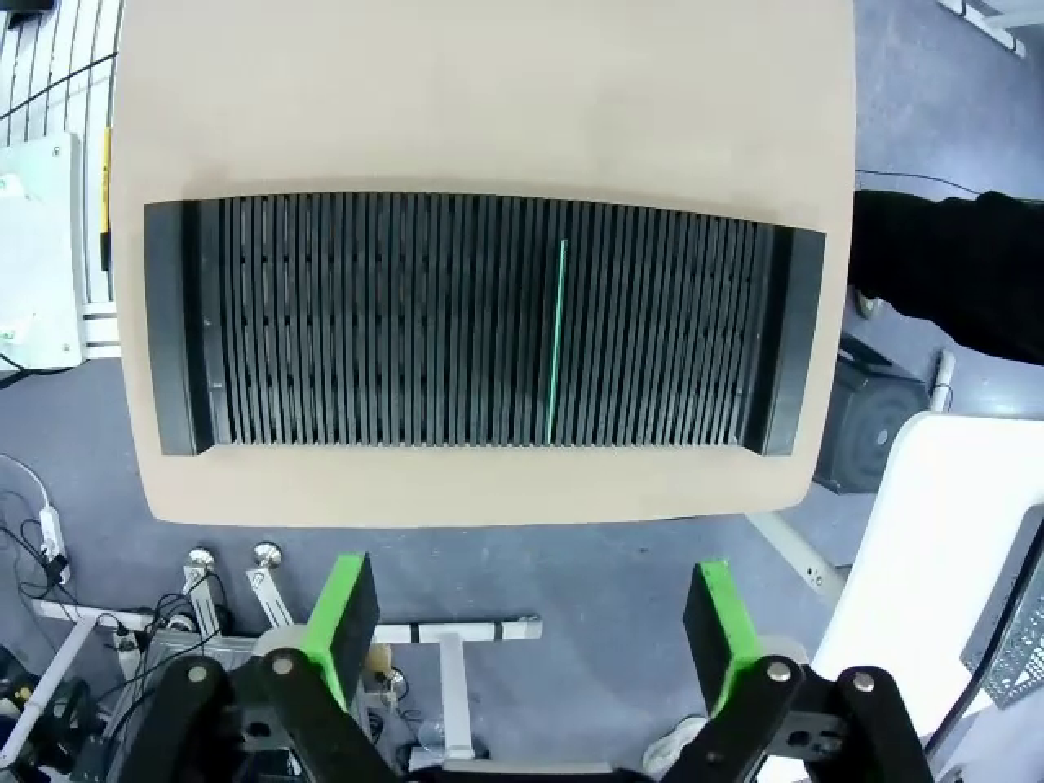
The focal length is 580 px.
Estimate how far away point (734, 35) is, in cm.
37.3
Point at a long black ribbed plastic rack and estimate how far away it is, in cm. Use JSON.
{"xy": [338, 318], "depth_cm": 38.3}
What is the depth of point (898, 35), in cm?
123.8
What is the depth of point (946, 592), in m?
0.638
